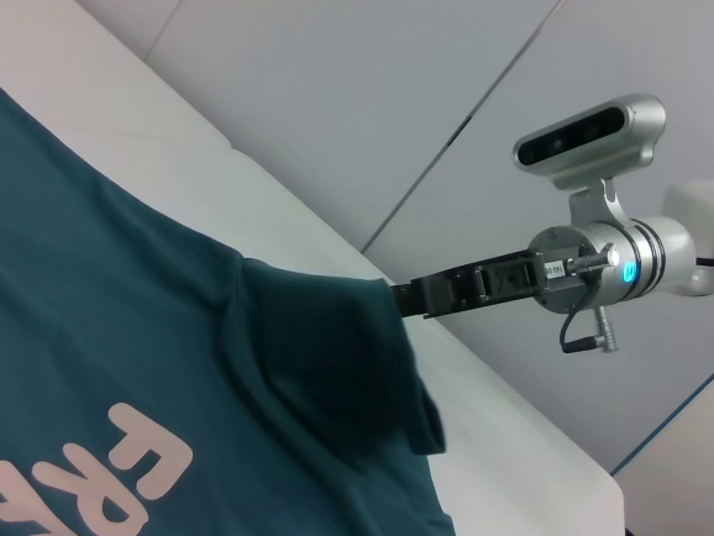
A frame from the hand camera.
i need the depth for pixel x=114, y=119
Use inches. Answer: 28.5 inches
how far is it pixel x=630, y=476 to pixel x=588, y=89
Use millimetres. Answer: 447 millimetres
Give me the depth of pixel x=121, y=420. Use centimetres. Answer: 36.5 centimetres
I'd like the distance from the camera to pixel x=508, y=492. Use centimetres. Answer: 62.3 centimetres
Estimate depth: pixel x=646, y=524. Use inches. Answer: 35.4 inches
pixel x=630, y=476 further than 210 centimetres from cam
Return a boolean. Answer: false
